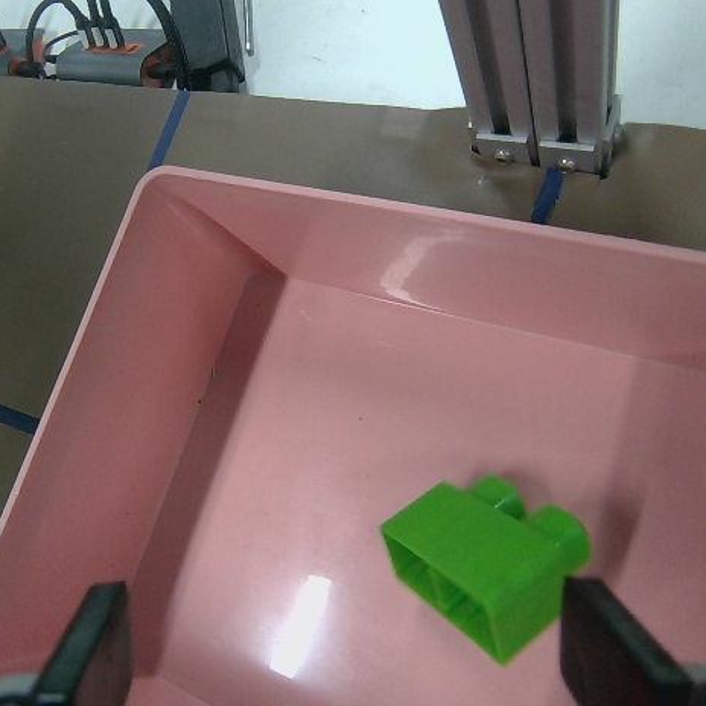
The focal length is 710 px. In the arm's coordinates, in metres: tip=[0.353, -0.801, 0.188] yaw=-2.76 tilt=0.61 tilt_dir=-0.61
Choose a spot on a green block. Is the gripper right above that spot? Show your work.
Green block: pixel (490, 565)
Going straight down, the gripper lands at: (449, 606)
Error right in the picture ≈ 0.020 m
Error up in the picture ≈ 0.014 m
Picture right, in the arm's axes = (cos(yaw), sin(yaw)) = (cos(-2.76), sin(-2.76)) = (-0.928, -0.372)
Picture up, in the arm's axes = (-sin(yaw), cos(yaw)) = (0.372, -0.928)
Move = error right × picture right + error up × picture up = 0.020 × (-0.928, -0.372) + 0.014 × (0.372, -0.928) = (-0.013, -0.020) m
New position = tip + move = (0.353, -0.801) + (-0.013, -0.020) = (0.340, -0.821) m
Length of the move = √((-0.013)² + (-0.020)²) = 0.024 m
Lined up (within 0.02 m)? 0.024 ≥ 0.02, so no
